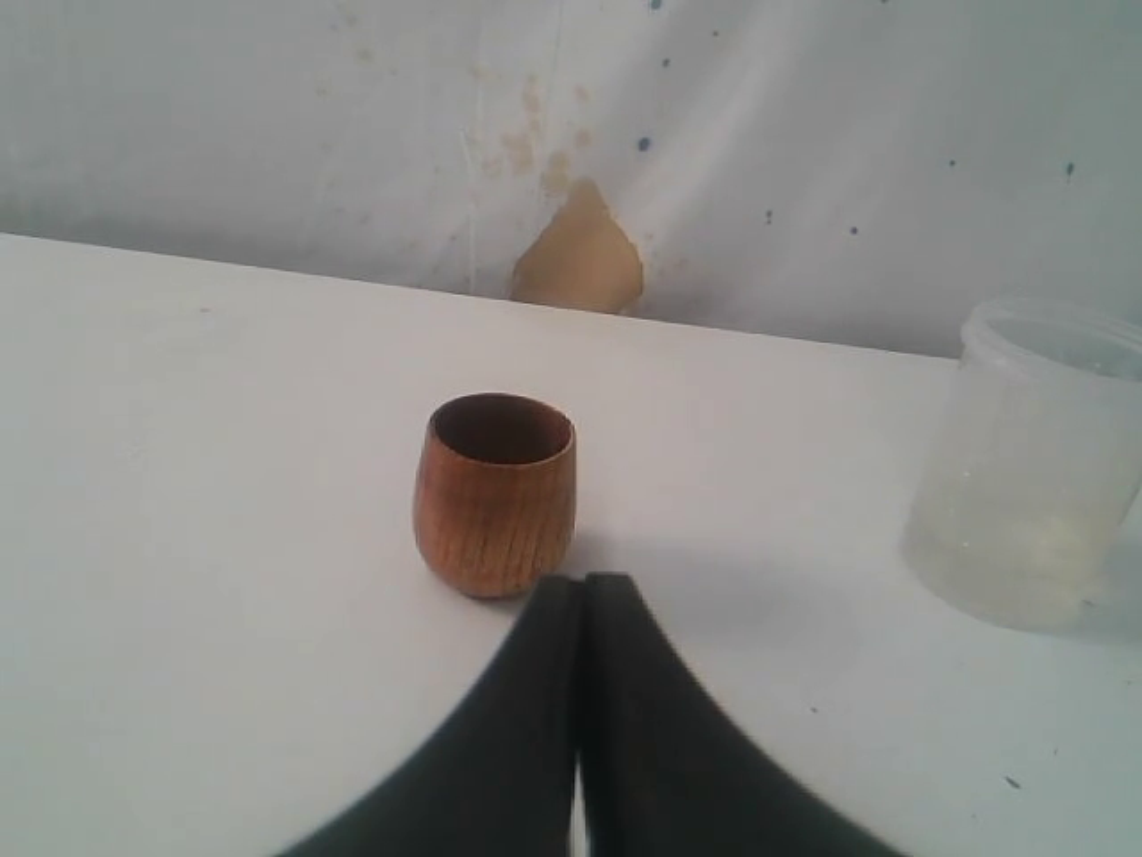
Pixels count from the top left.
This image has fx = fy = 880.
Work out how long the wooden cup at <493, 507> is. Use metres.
Roughly 0.093 metres.
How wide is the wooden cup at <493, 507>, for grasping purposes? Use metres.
I'd say 0.066 metres.
